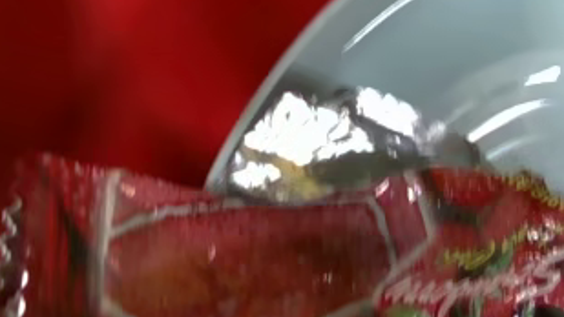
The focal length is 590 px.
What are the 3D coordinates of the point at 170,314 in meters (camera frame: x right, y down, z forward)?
(-0.014, 0.020, 0.076)

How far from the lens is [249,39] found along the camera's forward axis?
10.9cm

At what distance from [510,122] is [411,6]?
3.8 cm

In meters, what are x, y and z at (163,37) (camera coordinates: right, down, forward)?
(-0.021, -0.021, 0.104)

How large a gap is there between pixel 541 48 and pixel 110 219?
0.334ft

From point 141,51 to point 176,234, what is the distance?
0.132 feet

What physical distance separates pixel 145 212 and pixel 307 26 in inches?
2.10

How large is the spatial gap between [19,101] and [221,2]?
3.8 centimetres

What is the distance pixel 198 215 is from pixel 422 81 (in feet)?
0.21

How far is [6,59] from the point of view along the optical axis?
0.10 m

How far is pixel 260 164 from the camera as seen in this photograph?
0.292 feet

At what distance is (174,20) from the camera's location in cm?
10.4

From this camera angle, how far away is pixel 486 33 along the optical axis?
12.4 cm

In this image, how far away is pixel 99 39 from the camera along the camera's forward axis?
0.10 m

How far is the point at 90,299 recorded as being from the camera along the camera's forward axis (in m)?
0.07

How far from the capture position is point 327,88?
0.12 meters

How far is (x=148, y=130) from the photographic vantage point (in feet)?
0.35

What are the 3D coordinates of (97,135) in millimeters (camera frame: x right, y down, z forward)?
(-32, -4, 105)
